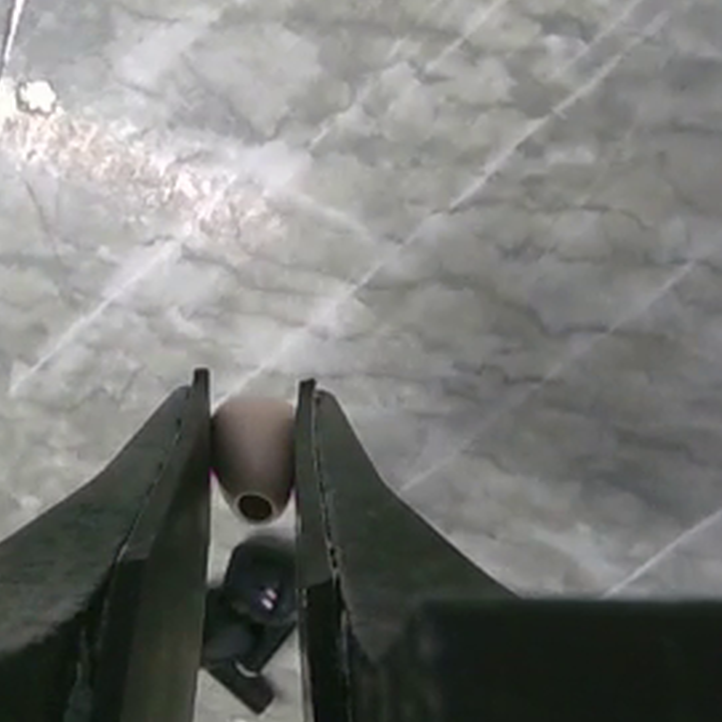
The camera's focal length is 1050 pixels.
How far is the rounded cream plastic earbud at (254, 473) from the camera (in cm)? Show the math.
Real size ≈ 1.8 cm
Endpoints: (254, 398), (254, 523)
Size in the image = 523 - 398 = 125 px
Distance = focal length × real size / size in the image = 1050 × 1.8 / 125 = 15.1 cm
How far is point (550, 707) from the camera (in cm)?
3.1
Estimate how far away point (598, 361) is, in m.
0.182
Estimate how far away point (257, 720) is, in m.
0.220
